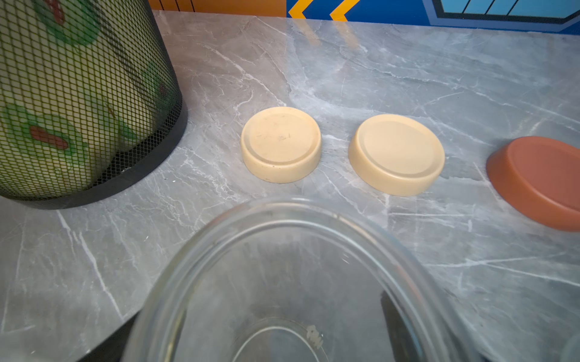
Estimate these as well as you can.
(1) Estimate the distance from the fingertips to the smooth beige round lid.
Solution: 13.2 cm.
